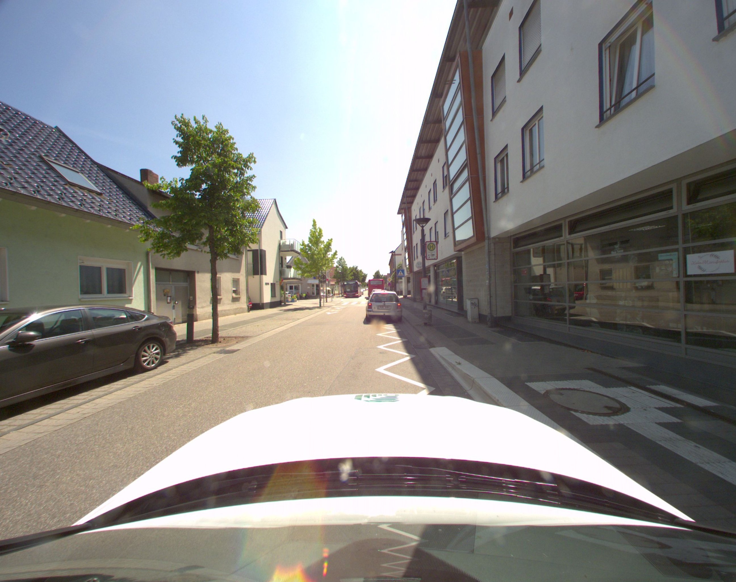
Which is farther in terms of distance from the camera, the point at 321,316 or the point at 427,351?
the point at 321,316

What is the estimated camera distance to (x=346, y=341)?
8.03 metres

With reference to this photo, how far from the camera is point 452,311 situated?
1584 centimetres

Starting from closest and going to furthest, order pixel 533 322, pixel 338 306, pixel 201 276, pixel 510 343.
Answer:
pixel 510 343
pixel 533 322
pixel 201 276
pixel 338 306

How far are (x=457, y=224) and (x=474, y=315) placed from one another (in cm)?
430

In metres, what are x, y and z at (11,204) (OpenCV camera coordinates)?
(-9.65, -2.23, 7.35)

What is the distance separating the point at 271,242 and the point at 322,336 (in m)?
20.7

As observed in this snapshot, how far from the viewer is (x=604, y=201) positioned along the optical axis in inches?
234

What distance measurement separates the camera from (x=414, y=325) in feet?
37.1

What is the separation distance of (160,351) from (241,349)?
1953 millimetres

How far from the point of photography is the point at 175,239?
30.5 ft

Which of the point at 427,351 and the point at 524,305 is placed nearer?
the point at 427,351

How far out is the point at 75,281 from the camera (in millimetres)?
8848

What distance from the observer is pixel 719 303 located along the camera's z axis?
15.9 ft

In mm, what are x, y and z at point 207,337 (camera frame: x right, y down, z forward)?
(-5935, 1693, 9859)

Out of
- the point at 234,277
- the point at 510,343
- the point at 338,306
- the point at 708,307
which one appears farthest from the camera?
the point at 338,306

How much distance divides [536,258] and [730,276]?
604 cm

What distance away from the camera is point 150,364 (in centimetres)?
573

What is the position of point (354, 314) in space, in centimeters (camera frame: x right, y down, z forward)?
(-116, 152, 1703)

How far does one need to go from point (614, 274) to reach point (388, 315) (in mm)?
7841

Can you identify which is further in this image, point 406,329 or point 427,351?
point 406,329

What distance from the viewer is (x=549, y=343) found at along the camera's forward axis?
6669mm

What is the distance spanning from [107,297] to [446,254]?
50.3ft
